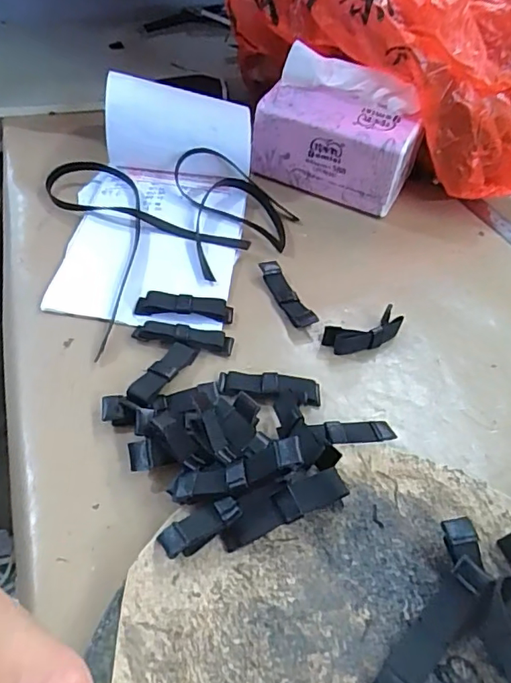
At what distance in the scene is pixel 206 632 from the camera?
23.3 cm

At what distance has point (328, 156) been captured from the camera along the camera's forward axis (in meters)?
0.465

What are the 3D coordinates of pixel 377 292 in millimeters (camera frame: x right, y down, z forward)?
(96, -39, 422)

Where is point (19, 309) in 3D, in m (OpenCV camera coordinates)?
(-0.166, -0.023, 0.365)

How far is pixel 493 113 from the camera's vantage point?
431 millimetres

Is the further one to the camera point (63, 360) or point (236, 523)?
point (63, 360)

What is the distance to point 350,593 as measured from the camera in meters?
0.251

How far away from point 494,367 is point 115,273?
28.7 centimetres

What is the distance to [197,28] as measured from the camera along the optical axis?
2.513 ft

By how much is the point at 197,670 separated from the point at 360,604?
79 millimetres

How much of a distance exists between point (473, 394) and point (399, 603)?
0.164 metres

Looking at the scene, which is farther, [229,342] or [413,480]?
[229,342]

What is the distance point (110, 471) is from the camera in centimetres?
29.6

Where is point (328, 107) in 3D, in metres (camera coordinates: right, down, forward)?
(0.063, -0.203, 0.453)

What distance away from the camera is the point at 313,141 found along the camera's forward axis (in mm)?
461

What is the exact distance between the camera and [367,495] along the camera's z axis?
287mm

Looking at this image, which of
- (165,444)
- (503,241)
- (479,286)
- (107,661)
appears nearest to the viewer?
(107,661)

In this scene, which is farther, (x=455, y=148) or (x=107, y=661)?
(x=455, y=148)

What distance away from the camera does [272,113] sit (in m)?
0.462

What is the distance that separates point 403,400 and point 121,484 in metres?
0.188

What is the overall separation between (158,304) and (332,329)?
125 mm

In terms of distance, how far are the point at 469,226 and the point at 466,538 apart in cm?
32.6

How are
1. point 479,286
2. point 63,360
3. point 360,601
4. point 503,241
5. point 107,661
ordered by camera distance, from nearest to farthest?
1. point 107,661
2. point 360,601
3. point 63,360
4. point 479,286
5. point 503,241
